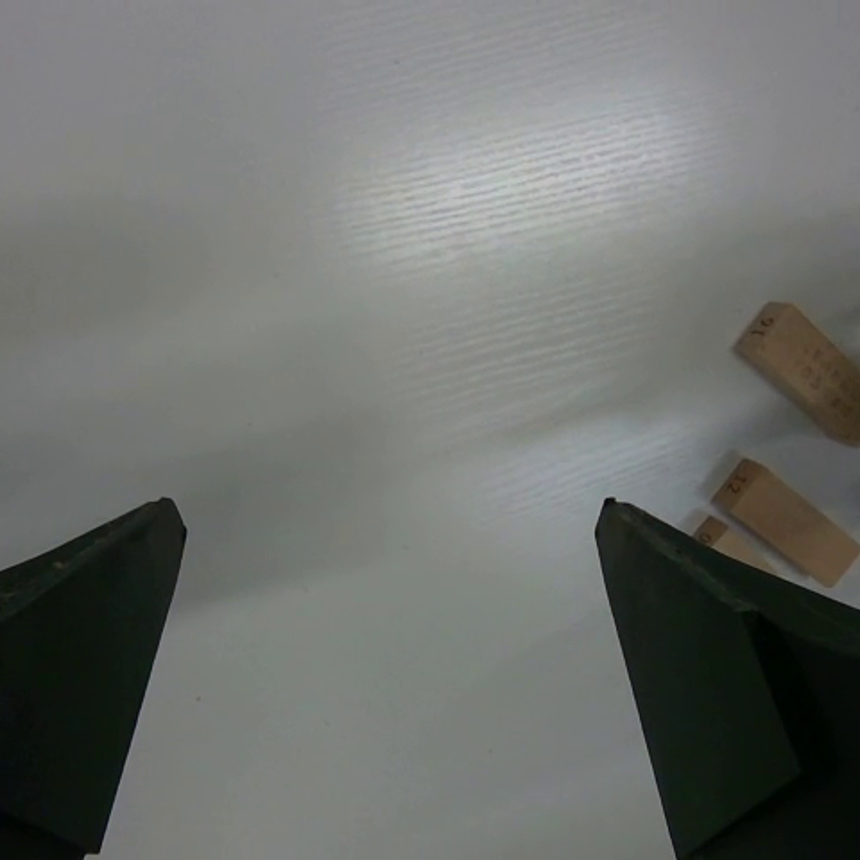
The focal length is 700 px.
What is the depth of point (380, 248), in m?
0.26
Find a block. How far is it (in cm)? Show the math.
Pixel: (782, 344)
Endpoints: (792, 398), (837, 349)
Size in pixels = √((837 − 792)² + (398 − 349)²) = 67 px
Real size ≈ 2.8 cm
Distance = focal length × real size ÷ size in pixels = 700 × 2.8 ÷ 67 = 29.3 cm
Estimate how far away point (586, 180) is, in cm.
26.8
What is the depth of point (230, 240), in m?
0.25
